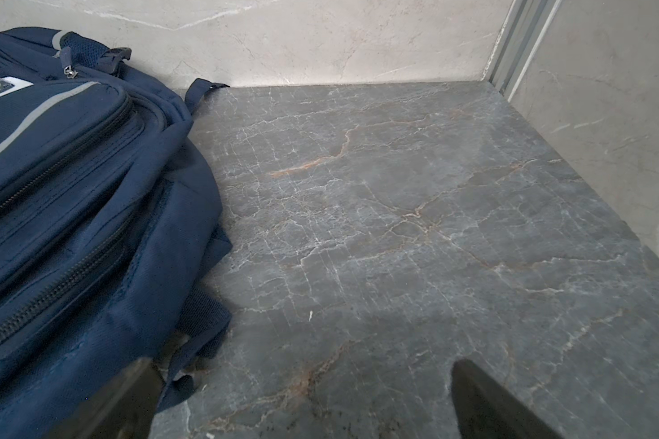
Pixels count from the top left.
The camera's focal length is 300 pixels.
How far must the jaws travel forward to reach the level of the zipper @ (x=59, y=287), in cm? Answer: 4.8 cm
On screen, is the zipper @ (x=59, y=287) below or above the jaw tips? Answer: above
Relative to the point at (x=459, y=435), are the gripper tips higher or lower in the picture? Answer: higher
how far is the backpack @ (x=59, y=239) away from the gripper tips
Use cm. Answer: 15.8 cm
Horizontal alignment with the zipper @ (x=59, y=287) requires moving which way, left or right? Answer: left
